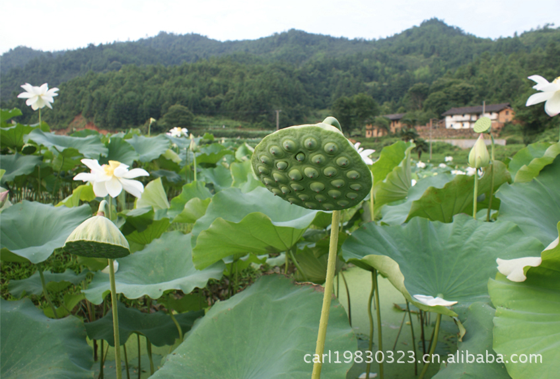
What depth would a depth sensor at the camera report for the white lotus flower near <112, 178> in meters? Format: JSON Answer: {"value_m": 0.958}
What's the camera depth reading for the large green lotus leaf near <439, 256> in meters? Format: JSON Answer: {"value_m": 0.991}
What is the depth value of the point at <306, 304> in meters? Format: JSON Answer: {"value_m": 0.850}
